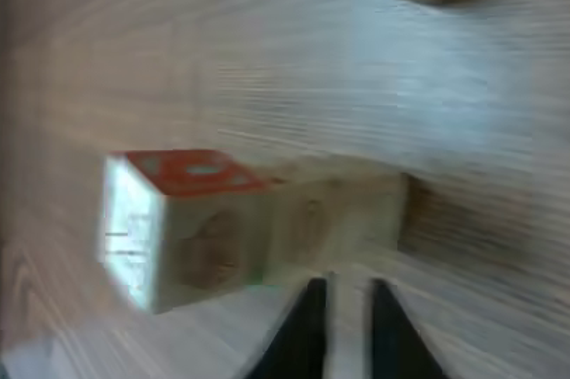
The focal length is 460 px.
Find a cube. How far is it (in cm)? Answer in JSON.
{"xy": [219, 225], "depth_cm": 10.9}
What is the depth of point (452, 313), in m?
0.151
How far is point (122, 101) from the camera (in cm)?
35.8
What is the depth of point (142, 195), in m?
0.101
